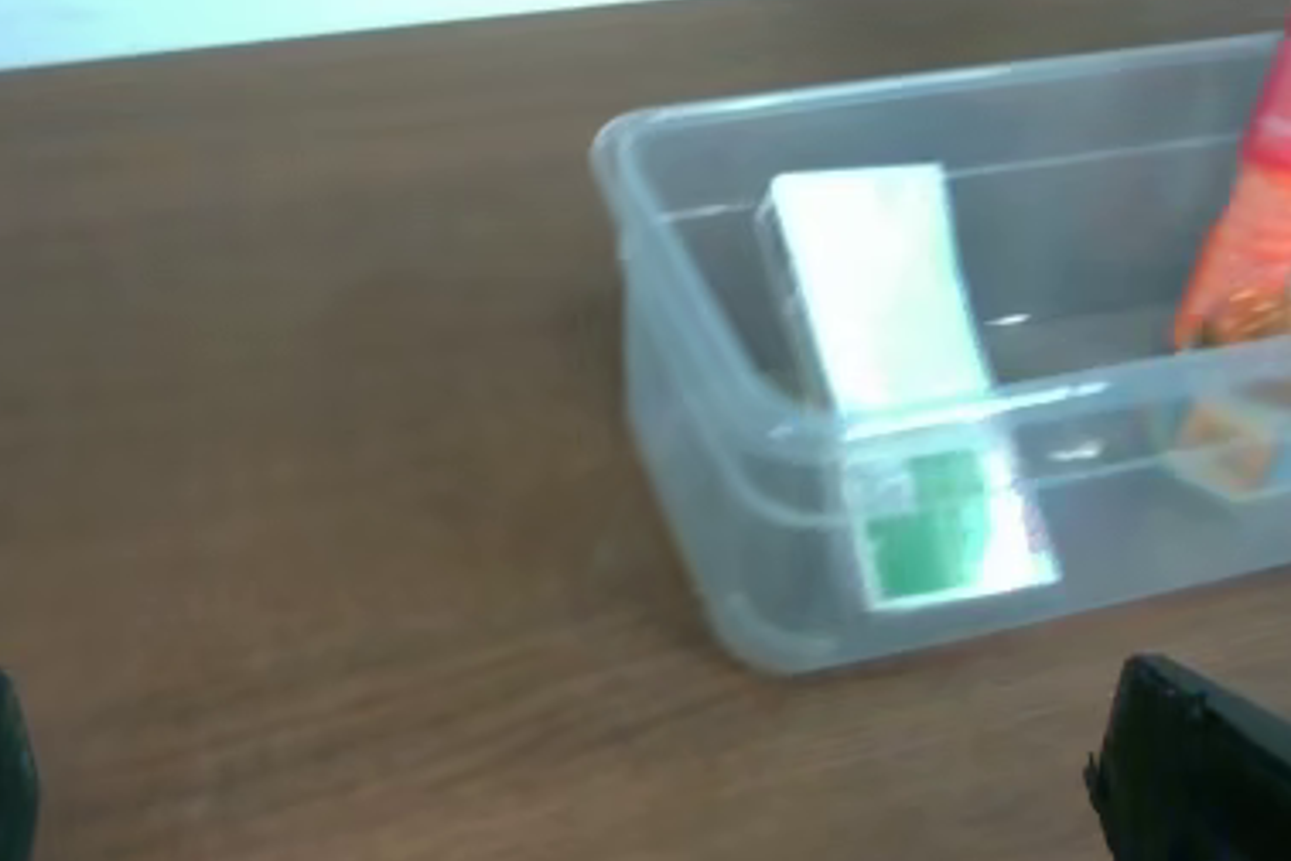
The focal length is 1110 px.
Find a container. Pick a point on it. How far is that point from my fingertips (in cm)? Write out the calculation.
Where the fingertips would meet: at (566, 723), depth ≈ 9.5 cm
Container: at (1077, 141), depth ≈ 35.1 cm
Ahead = object depth - fingertip depth = 35.1 - 9.5 = 25.6 cm
Right of the fingertips ≈ 16.0 cm
Down from the fingertips ≈ -9.4 cm
Straight-line distance = sqrt(ahead^2 + right^2 + down^2) = sqrt(25.6^2 + 16.0^2 + (-9.4)^2) = 31.6 cm
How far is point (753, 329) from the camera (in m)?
0.364
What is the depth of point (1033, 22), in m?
0.599
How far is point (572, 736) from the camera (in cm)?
27.4
